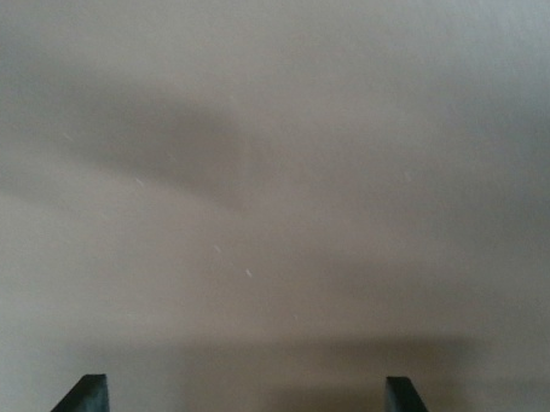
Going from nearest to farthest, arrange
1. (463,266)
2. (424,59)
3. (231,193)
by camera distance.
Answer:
(424,59) → (231,193) → (463,266)

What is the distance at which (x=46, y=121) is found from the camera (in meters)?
0.237

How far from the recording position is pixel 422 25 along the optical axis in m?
0.220

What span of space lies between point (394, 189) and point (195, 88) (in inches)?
4.71

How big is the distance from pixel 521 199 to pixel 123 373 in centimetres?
28.5

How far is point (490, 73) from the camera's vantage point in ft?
0.758

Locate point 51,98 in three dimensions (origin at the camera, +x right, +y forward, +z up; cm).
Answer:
(-11.0, 23.2, 5.3)

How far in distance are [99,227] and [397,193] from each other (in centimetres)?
17.0

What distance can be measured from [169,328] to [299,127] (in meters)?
0.161

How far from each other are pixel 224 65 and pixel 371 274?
0.500 feet

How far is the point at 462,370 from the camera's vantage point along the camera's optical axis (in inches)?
13.20

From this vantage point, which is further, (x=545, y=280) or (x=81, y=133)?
(x=545, y=280)

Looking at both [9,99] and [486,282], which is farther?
[486,282]

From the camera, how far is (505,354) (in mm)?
328

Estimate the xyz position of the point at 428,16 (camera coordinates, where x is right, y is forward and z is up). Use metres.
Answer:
(0.070, 0.218, 0.087)

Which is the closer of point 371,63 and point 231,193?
point 371,63

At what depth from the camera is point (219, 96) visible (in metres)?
0.234

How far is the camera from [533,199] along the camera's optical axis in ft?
0.873

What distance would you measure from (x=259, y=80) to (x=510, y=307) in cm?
22.2

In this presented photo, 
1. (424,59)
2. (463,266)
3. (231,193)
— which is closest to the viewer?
(424,59)

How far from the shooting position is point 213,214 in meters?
0.266

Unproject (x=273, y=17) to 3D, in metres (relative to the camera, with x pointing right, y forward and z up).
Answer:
(-0.001, 0.216, 0.086)

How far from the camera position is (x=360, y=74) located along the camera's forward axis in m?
0.230
